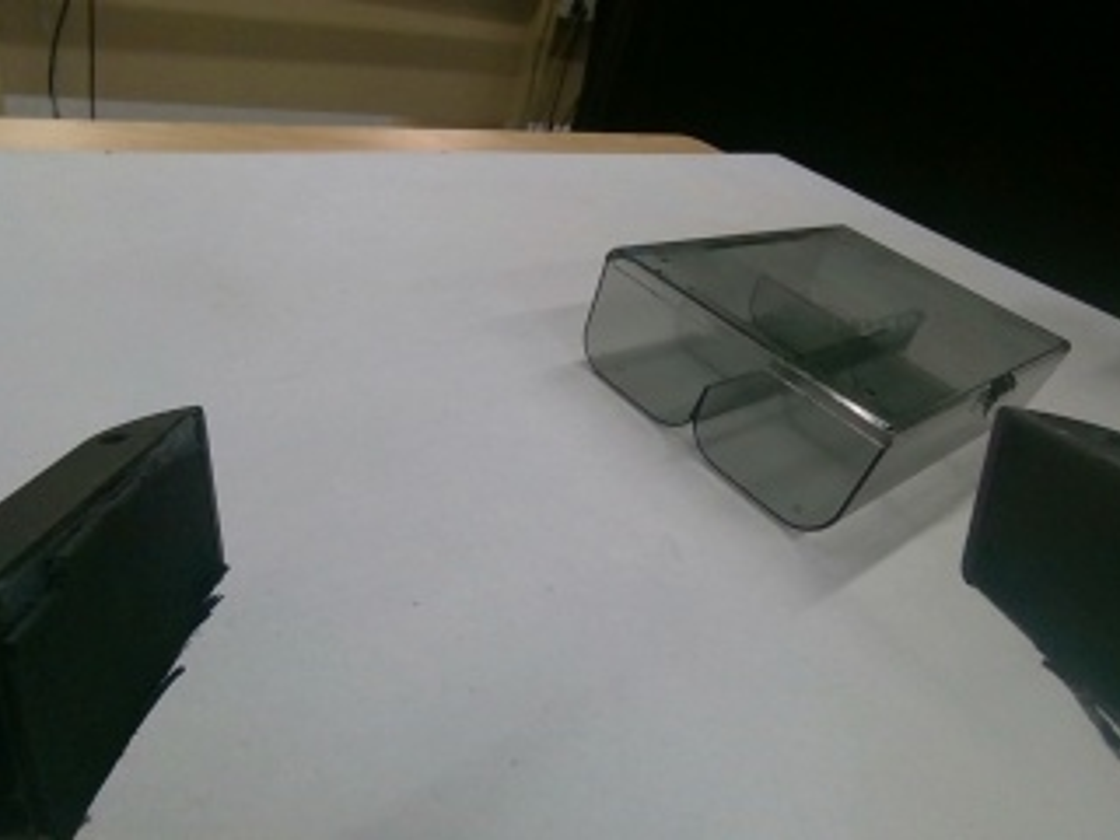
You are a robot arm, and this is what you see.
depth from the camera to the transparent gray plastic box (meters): 0.251
